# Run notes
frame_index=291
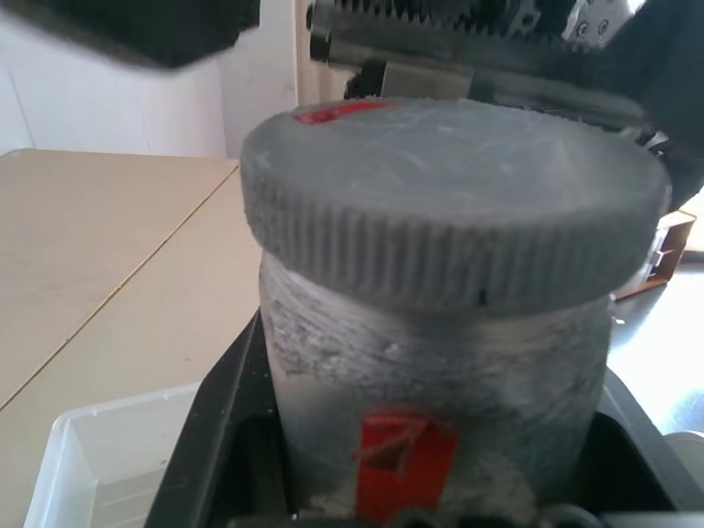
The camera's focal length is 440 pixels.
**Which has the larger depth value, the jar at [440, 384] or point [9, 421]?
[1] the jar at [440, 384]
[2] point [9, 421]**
2

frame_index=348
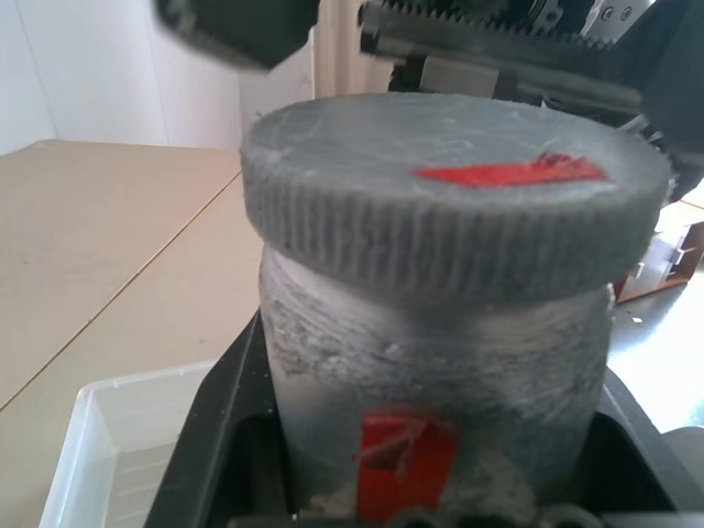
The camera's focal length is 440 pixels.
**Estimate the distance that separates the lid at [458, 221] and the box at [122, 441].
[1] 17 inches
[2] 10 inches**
2

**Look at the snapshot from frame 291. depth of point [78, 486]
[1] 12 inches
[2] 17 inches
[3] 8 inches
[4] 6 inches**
3

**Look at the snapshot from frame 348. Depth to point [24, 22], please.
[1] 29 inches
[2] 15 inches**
1

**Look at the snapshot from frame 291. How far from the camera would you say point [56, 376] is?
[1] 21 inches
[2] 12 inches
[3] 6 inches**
2

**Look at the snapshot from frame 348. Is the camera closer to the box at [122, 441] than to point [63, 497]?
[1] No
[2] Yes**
1

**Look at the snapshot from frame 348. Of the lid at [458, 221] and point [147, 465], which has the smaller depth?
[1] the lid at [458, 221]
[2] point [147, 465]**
1

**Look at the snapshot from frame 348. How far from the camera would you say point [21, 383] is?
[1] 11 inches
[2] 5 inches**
1

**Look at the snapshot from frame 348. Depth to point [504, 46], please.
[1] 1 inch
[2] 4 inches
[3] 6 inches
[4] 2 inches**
2

